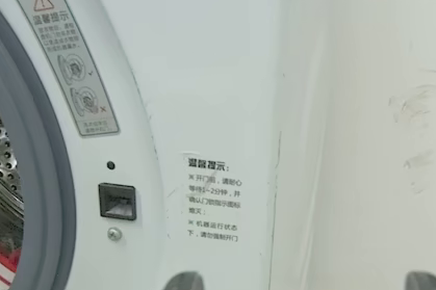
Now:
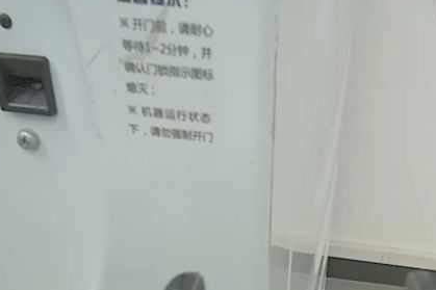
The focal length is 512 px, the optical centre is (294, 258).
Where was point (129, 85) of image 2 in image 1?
[190, 209]
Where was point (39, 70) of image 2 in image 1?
[128, 193]
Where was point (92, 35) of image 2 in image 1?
[171, 182]
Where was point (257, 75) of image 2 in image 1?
[266, 206]
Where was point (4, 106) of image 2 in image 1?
[102, 213]
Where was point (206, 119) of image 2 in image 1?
[234, 228]
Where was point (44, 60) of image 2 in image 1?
[132, 188]
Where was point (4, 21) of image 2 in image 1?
[110, 165]
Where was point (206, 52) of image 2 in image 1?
[237, 193]
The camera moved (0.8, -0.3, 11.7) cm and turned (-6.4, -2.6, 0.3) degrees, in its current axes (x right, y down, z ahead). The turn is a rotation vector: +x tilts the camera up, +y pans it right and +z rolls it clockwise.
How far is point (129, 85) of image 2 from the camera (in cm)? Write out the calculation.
Same point in image 1: (190, 209)
Lens distortion: small
Without the rotation = (190, 209) rotated by (6.4, 2.6, -0.3) degrees = (212, 152)
Disparity in x = 212 − 129 = 83 px
Pixels from centre = 212 − 294 = -82 px
Depth = (focal length × move right − pixels from centre × move ahead) / disparity = (512 × 0.8 − (-82) × 11.7) / 83 = (409.6 − (-959.4)) / 83 = 1369 / 83 = 16.5 cm
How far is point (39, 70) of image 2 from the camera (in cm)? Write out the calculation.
Same point in image 1: (128, 193)
Lens distortion: small
Without the rotation = (128, 193) rotated by (6.4, 2.6, -0.3) degrees = (150, 136)
Disparity in x = 150 − 39 = 111 px
Pixels from centre = 150 − 294 = -144 px
Depth = (focal length × move right − pixels from centre × move ahead) / disparity = (512 × 0.8 − (-144) × 11.7) / 111 = (409.6 − (-1684.8)) / 111 = 2094.4 / 111 = 18.9 cm
